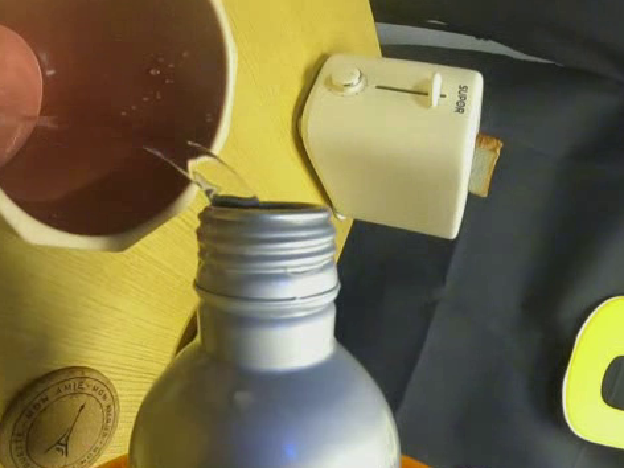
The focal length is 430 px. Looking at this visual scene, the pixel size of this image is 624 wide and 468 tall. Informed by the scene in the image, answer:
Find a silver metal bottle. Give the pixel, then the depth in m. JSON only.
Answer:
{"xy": [266, 423], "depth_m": 0.077}

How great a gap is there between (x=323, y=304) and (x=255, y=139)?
0.32m

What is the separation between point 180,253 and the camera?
314mm

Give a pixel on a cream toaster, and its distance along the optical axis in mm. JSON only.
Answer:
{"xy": [391, 143], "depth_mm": 392}

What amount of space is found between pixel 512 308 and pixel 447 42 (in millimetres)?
773

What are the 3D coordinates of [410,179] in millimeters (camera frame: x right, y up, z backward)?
(98, 64, -420)

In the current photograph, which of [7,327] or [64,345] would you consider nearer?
[7,327]

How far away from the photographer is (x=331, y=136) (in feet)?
1.35

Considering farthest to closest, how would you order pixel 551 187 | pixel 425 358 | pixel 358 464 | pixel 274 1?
pixel 551 187, pixel 425 358, pixel 274 1, pixel 358 464

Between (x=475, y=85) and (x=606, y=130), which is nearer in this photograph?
(x=475, y=85)

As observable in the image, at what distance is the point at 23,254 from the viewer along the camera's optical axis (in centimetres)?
18.8

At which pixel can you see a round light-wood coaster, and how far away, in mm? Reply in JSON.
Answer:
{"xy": [57, 426], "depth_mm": 211}

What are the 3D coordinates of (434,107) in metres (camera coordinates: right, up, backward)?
(0.117, 0.139, -0.386)

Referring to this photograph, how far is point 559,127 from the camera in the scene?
79.2cm

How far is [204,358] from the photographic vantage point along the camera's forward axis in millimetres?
87

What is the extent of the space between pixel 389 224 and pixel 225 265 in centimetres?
45.6

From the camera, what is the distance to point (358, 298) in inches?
27.83

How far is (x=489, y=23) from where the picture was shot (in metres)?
0.80

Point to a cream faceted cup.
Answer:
(87,93)

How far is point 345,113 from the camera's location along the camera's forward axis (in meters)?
0.40

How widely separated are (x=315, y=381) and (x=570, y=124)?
0.95m
